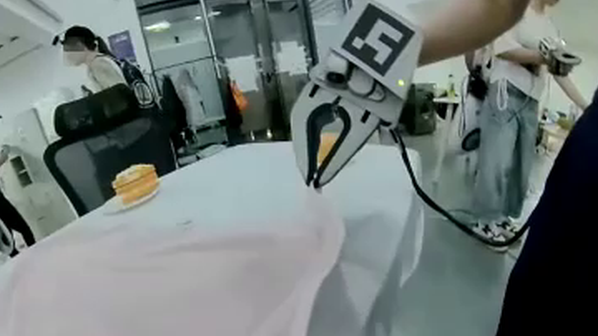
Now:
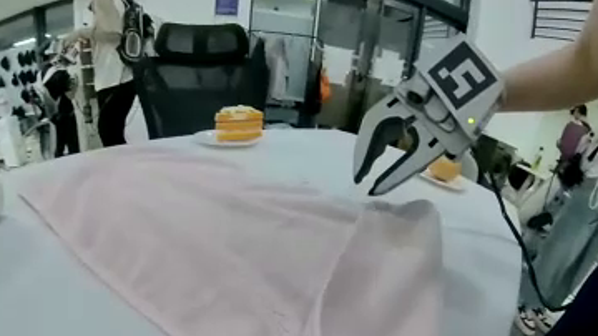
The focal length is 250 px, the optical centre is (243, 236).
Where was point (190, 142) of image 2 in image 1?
[100, 214]
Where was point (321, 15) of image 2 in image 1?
[213, 33]
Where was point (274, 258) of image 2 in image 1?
[144, 308]
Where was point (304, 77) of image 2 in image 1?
[218, 95]
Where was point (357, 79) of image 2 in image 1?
[267, 79]
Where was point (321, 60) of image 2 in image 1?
[227, 75]
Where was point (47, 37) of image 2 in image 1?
out of view
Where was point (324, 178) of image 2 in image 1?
[208, 209]
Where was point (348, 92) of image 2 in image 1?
[262, 95]
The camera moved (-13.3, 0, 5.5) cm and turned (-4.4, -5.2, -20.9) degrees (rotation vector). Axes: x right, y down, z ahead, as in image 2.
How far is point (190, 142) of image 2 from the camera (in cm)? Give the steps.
In image 1: (100, 214)
Lens distortion: too large to triangulate
Estimated depth ≈ 54.9 cm
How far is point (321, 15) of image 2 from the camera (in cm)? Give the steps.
In image 1: (213, 33)
Lens distortion: too large to triangulate
Estimated depth ≈ 272.5 cm
